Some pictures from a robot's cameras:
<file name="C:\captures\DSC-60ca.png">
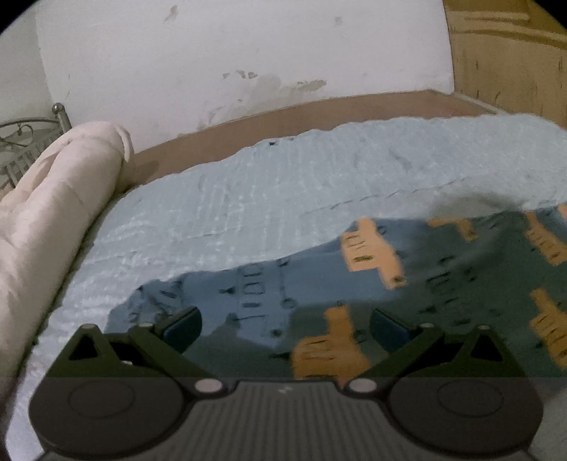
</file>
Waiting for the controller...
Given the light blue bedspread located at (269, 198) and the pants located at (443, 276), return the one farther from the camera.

light blue bedspread

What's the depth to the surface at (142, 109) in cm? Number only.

112.6

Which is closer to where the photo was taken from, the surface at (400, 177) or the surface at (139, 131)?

surface at (400, 177)

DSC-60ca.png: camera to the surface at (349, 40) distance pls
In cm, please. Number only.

94.7

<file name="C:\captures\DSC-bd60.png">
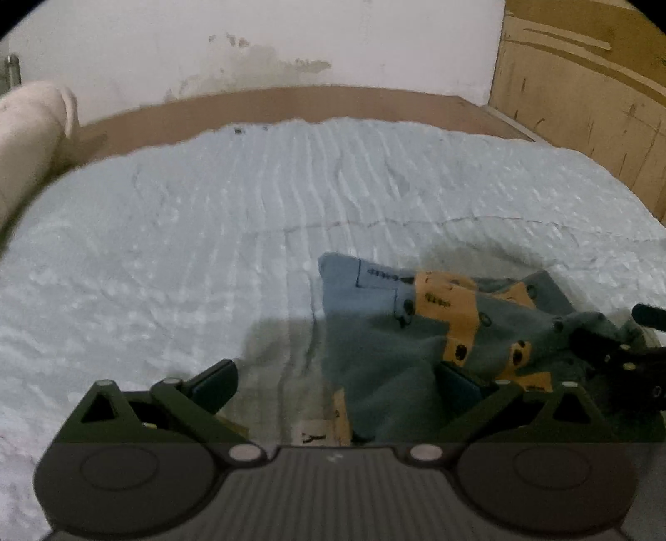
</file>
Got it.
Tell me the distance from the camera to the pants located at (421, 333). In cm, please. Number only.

14.7

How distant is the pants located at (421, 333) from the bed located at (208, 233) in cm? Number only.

20.2

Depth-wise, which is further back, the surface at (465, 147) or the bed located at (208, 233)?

surface at (465, 147)

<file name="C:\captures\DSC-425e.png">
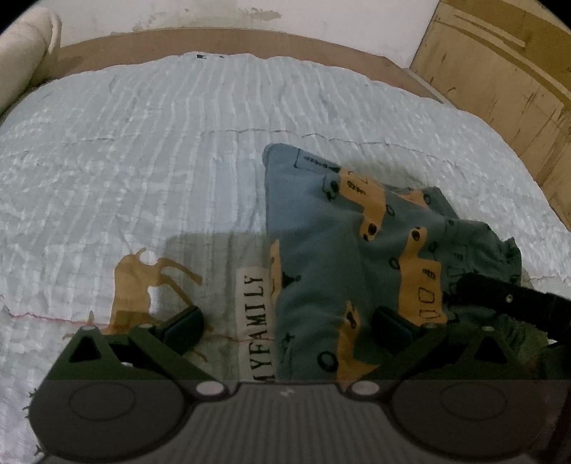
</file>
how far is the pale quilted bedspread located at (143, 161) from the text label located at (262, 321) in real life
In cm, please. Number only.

18.0

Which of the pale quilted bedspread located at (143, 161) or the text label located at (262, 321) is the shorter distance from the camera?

text label

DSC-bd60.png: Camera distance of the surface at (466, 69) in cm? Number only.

100.3

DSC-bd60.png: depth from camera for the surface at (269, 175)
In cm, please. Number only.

32.8

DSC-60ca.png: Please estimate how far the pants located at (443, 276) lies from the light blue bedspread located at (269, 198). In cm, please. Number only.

24.7

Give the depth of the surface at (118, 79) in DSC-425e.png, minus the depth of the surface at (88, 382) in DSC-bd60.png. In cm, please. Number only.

15.3

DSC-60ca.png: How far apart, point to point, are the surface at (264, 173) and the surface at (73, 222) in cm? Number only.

37.5

